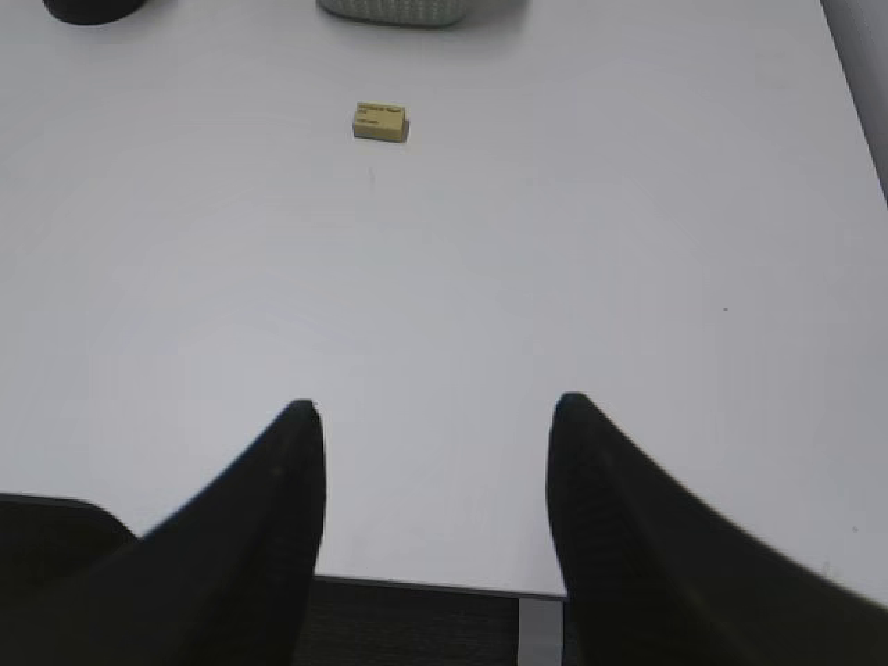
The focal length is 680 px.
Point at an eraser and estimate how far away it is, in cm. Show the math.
Location: (378, 121)
Edge pixels: (354, 118), (405, 125)
Size in pixels = √((405 − 354)² + (125 − 118)²) = 51 px
Real size ≈ 3.3 cm
Distance = focal length × real size / size in pixels = 680 × 3.3 / 51 = 44.0 cm
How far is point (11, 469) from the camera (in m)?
0.326
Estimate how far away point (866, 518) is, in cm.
32.5
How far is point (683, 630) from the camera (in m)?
0.063
